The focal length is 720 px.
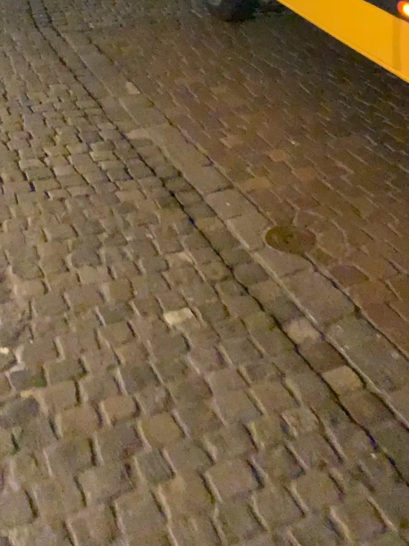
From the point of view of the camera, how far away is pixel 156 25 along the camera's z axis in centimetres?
472

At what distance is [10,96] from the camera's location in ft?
11.8

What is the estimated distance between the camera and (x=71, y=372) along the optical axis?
192cm

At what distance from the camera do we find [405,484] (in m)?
1.66

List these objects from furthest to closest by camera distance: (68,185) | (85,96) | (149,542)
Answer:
(85,96) → (68,185) → (149,542)

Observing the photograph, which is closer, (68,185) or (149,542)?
(149,542)

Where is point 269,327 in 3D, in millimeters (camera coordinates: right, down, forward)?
(187, 159, 2121)

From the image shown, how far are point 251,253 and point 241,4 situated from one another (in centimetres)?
285

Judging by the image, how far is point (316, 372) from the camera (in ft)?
6.45

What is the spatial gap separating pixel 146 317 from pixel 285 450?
24.1 inches

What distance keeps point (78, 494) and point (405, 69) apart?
2.14 m

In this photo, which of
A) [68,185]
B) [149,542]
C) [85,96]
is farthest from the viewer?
[85,96]

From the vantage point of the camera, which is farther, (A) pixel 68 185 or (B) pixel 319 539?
(A) pixel 68 185

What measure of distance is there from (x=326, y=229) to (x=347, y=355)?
0.66 m

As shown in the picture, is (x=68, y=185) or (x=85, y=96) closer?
(x=68, y=185)

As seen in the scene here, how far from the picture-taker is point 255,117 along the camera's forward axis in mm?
3464

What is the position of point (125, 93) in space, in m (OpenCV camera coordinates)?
(-0.41, -0.93, 3.70)

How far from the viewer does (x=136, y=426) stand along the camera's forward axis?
1.77 metres

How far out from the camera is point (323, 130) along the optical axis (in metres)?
3.32

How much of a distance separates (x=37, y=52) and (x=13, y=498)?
127 inches

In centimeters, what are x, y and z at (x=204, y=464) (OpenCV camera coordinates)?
(0, 43, 168)

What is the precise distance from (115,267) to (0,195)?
2.16 ft

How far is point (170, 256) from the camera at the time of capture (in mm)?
2413
